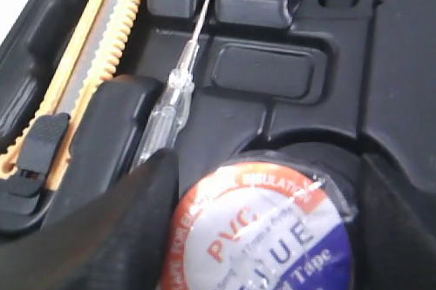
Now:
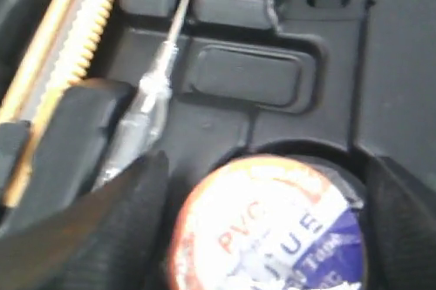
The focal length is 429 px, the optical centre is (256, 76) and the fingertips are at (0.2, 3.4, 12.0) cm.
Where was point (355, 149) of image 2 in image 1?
[363, 135]
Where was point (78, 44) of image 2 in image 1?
[109, 44]
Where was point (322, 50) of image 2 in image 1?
[333, 46]
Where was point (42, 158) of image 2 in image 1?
[79, 146]
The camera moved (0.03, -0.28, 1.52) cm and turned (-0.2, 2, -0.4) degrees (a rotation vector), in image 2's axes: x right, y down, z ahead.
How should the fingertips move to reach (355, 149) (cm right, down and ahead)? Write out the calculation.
Same point in image 1: (363, 135)
Lens distortion: small
With the camera's turn undone = (363, 135) rotated by (0.2, -2, 0.4) degrees = (347, 134)
Disparity in y = 134 - 149 = -15 px
Pixels from centre = 134 - 76 = 58 px
Depth = (focal length · move down - pixels from centre · move ahead) / disparity = (429 · (-0.28) - 58 · 1.52) / (-15) = (-120.12 - 88.16) / (-15) = -208.28 / (-15) = 13.9 cm
Right of the camera = (x - centre x) · depth / focal length = (355 - 256) · 13.9 / 429 = 3.2 cm
Down from the camera = (y - centre y) · depth / focal length = (149 - 76) · 13.9 / 429 = 2.4 cm
From the fingertips = (right, down, depth) - fingertips = (3.2, 2.4, 13.9) - (0.2, 3.4, 12.0) = (3.0, -1.0, 1.9) cm
Between the fingers? no
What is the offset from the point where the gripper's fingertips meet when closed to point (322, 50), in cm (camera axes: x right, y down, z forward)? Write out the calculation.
Same point in image 1: (333, 46)
Lens distortion: small
With the camera's turn undone = (333, 46) rotated by (0.2, -2, 0.4) degrees = (318, 45)
Disparity in y = 45 - 50 = -5 px, too small to triangulate
Depth ≈ 16.8 cm
Right of the camera = (x - centre x) · depth / focal length = (322 - 256) · 16.8 / 429 = 2.6 cm
Down from the camera = (y - centre y) · depth / focal length = (50 - 76) · 16.8 / 429 = -1.0 cm
From the fingertips = (right, down, depth) - fingertips = (2.6, -1.0, 16.8) - (0.2, 3.4, 12.0) = (2.4, -4.4, 4.8) cm
Between the fingers? no
